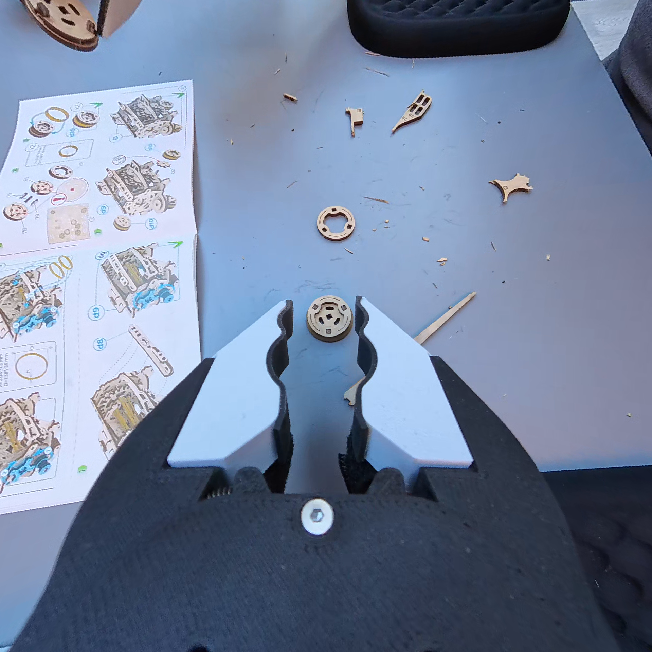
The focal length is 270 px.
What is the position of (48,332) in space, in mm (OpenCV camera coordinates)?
(-168, 4, 166)

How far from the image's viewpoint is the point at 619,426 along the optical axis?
0.491ft

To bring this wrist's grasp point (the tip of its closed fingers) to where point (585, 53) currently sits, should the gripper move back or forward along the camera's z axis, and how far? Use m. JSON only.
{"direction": "forward", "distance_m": 0.079}

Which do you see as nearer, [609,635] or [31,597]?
[609,635]

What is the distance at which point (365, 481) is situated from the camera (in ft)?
0.47

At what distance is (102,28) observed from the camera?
0.14m

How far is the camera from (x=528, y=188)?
19.2 cm

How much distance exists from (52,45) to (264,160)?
0.791 ft

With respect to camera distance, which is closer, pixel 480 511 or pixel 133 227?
pixel 480 511

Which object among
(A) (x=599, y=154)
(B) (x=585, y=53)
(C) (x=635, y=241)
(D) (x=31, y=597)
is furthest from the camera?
(B) (x=585, y=53)

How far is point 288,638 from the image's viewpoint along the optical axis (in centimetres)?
3.8

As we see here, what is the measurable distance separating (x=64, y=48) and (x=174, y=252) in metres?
0.25

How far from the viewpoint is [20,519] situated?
0.14 metres

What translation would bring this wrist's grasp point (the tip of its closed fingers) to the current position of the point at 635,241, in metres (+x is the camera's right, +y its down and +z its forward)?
(0.206, -0.042, 0.028)

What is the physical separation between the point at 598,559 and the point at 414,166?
240mm

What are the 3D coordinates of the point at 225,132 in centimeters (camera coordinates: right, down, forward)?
(-7.9, -15.2, 21.5)

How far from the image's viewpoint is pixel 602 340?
16.3 cm

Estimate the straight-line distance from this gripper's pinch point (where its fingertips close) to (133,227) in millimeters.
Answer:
148

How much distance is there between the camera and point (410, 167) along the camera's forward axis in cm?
20.2

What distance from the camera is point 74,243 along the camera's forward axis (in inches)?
7.33

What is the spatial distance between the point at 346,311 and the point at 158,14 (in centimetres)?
34.3

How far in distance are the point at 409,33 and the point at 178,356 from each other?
0.30m

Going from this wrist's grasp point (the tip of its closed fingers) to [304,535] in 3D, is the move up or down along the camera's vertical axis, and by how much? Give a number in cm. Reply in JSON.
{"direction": "down", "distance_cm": 5.1}

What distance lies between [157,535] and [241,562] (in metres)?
0.02

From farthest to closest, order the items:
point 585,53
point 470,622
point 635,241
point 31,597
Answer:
point 585,53, point 635,241, point 31,597, point 470,622

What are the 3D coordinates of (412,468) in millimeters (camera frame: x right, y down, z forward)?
(20, 33, 63)

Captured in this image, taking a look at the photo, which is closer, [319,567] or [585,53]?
[319,567]
